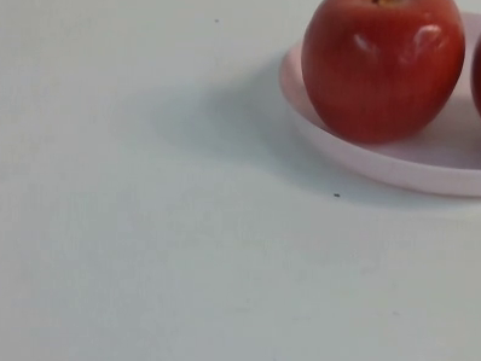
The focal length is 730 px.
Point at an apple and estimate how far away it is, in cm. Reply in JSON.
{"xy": [383, 46], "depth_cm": 33.9}
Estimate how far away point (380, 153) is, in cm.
38.2
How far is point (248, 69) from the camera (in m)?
0.468
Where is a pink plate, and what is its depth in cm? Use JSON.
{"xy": [456, 157], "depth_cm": 37.7}
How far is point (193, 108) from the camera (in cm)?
43.4
